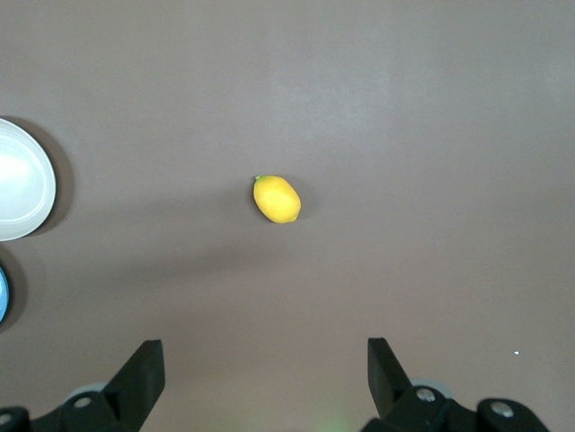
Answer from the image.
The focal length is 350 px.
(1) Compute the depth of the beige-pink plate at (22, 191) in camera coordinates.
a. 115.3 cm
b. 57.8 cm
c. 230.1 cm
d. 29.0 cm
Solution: b.
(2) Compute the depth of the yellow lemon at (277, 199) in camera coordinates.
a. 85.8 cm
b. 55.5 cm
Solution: b.
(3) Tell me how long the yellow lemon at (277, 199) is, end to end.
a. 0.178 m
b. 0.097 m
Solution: b.
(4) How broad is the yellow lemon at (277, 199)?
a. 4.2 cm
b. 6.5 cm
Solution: b.
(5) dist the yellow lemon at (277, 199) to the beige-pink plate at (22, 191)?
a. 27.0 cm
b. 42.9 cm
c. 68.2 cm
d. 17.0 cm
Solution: b.
